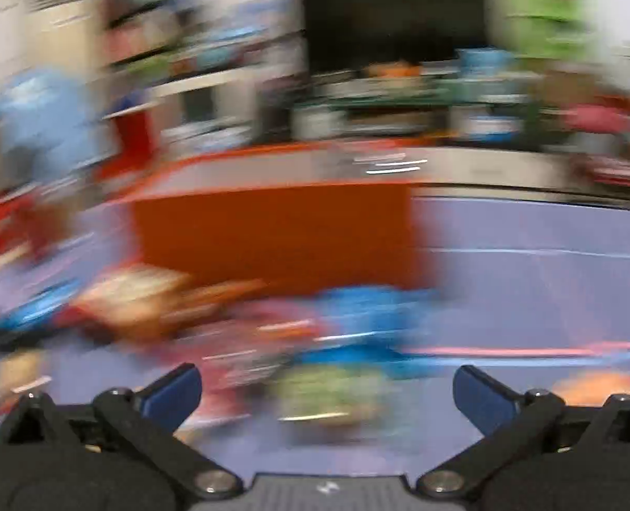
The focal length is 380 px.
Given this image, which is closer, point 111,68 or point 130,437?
point 130,437

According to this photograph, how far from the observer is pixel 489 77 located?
1.375 metres

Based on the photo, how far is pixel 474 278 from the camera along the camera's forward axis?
1.099 ft

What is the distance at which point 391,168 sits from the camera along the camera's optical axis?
1.164 feet

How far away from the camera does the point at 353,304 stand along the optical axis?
0.279 meters

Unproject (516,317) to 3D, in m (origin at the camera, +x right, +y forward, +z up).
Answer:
(0.160, 0.278, -0.049)

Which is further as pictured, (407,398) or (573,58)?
(573,58)

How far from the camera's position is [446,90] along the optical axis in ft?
4.842

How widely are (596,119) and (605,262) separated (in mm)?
1197

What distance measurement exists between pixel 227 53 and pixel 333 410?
6.038ft

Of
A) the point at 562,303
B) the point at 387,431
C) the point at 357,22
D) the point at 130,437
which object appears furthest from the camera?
the point at 357,22

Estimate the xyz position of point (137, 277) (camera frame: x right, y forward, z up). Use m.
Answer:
(-0.156, 0.316, -0.018)

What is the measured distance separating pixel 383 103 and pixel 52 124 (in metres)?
1.402

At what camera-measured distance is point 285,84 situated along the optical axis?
1725mm

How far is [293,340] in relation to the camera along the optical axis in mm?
254

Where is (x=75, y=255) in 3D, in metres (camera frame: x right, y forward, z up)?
(-0.358, 0.502, 0.004)

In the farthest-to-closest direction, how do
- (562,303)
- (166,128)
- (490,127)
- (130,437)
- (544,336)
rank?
(166,128), (490,127), (562,303), (544,336), (130,437)

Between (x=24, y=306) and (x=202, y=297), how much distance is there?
0.219 m

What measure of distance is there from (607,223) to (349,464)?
468mm

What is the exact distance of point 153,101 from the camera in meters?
1.794

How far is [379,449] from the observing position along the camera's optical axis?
7.54 inches

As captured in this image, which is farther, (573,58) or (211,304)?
(573,58)

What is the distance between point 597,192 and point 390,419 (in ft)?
4.331
